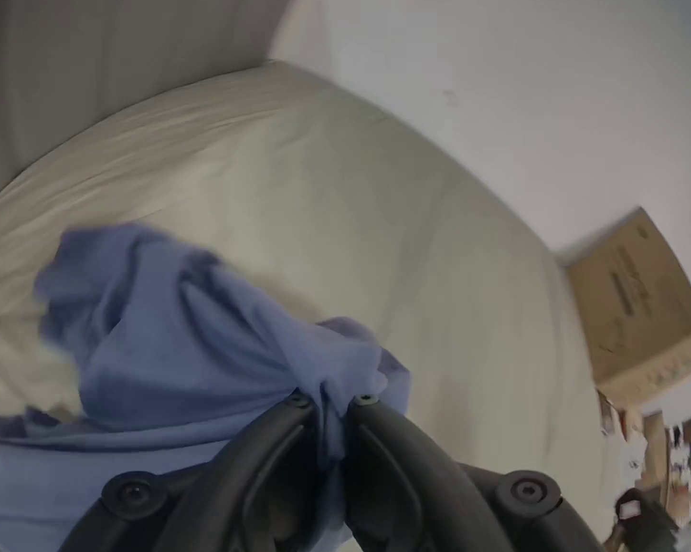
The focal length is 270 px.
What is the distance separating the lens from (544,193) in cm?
81.9

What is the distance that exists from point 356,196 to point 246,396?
367 mm

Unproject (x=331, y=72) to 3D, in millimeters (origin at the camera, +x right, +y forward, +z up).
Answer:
(-36, 722, 663)

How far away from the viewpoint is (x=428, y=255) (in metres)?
0.448

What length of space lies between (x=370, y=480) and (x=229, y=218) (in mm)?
298

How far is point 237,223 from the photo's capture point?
0.977ft

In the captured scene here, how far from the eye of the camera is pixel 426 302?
1.261 feet

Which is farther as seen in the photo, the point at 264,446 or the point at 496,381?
the point at 496,381

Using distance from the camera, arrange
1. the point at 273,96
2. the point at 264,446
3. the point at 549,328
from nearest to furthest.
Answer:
the point at 264,446 < the point at 273,96 < the point at 549,328

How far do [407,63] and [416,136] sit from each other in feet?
0.805

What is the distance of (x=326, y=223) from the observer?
1.207 ft

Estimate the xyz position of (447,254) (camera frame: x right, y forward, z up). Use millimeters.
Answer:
(191, 484, 40)

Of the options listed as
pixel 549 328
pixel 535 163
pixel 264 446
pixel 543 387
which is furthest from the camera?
pixel 535 163

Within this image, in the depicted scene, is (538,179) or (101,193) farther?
(538,179)

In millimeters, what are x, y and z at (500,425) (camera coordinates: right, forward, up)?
(242, 336, -230)

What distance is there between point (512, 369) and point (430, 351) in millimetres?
215

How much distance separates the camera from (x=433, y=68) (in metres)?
0.645

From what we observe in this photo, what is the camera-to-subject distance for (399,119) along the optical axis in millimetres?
797

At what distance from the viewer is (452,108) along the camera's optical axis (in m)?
0.722

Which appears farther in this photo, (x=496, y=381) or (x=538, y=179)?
(x=538, y=179)

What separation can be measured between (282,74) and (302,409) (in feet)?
2.819

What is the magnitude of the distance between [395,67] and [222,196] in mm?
729

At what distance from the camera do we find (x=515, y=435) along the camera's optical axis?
1.114 feet
